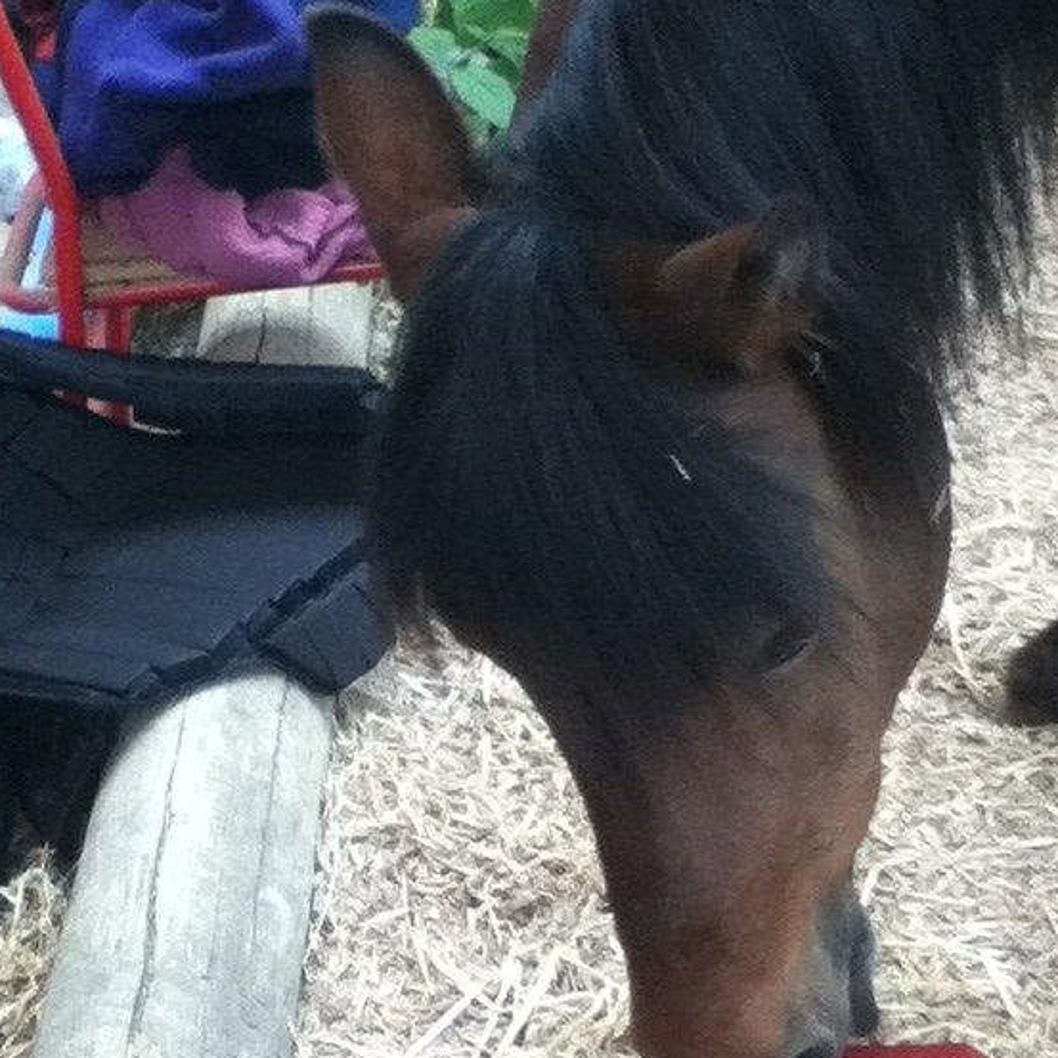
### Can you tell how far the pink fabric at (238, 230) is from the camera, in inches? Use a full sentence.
The camera is separated from the pink fabric at (238, 230) by 107.9 in.

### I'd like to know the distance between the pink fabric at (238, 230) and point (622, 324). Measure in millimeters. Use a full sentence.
From the pink fabric at (238, 230) to point (622, 324) it is 1164 mm.

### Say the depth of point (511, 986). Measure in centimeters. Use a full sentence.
Along the camera's viewing axis, point (511, 986) is 239.7 cm out.

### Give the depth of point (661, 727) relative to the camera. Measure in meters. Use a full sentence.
Measured from the camera, point (661, 727) is 1.712 m away.

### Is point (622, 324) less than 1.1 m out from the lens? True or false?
false

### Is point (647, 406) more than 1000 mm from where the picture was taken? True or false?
true

